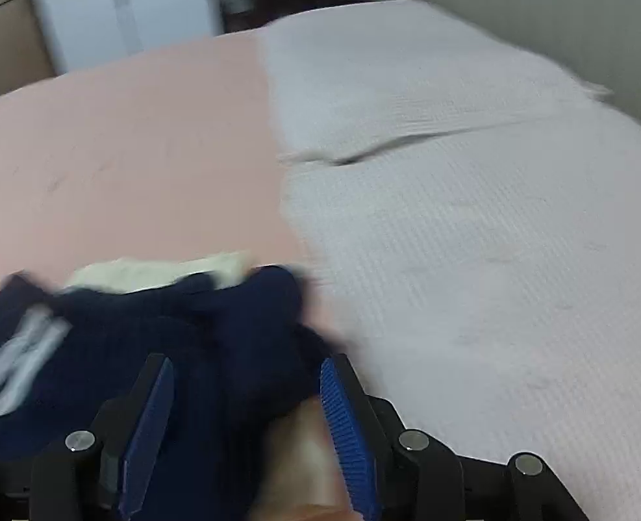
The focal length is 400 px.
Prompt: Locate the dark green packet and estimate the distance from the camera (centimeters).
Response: I can't find the dark green packet in this picture.

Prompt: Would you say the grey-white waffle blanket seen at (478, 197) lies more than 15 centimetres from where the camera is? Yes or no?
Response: Yes.

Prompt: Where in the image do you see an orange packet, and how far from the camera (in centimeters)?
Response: I can't find the orange packet in this picture.

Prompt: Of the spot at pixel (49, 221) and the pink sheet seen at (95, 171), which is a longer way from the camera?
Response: The pink sheet seen at (95, 171).

